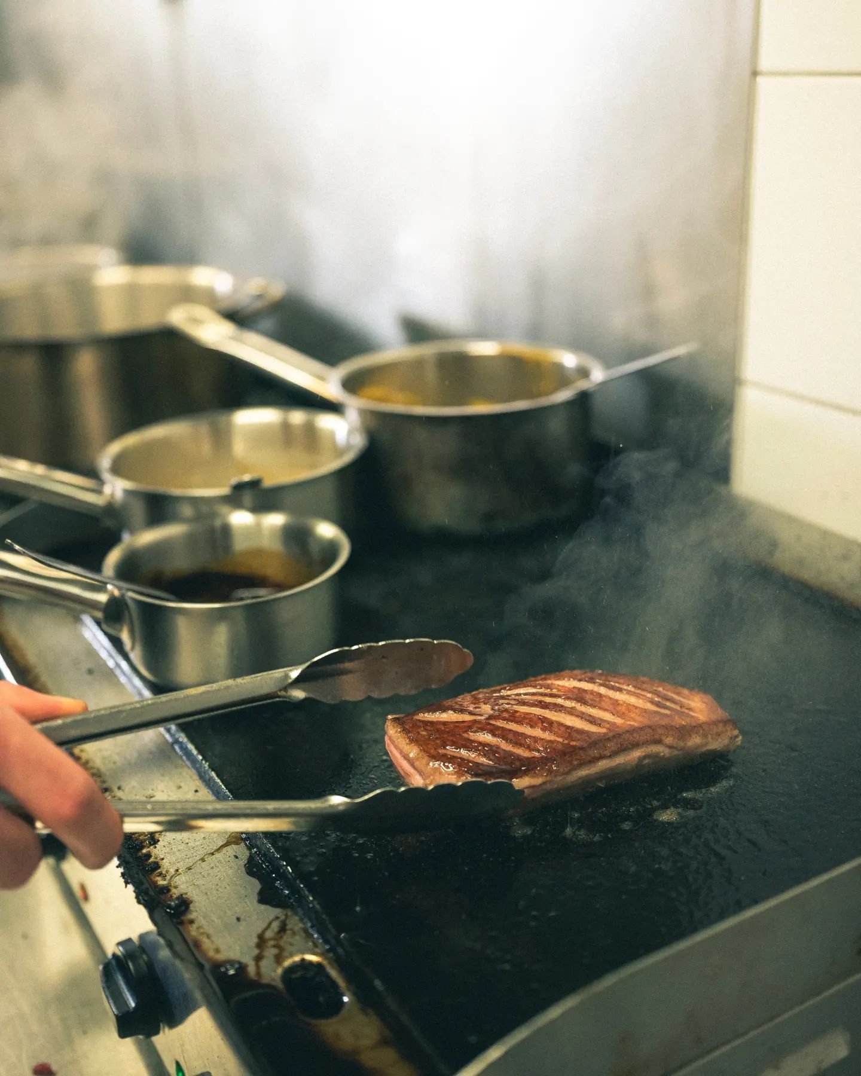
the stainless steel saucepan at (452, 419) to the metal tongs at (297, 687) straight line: 23.3 centimetres
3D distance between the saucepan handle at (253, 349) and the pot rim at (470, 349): 16.9 centimetres
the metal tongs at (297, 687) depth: 83.1 centimetres
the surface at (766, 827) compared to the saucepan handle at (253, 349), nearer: the surface at (766, 827)
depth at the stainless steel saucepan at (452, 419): 99.5 centimetres
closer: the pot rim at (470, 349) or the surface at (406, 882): the surface at (406, 882)
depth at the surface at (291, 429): 112.9 centimetres
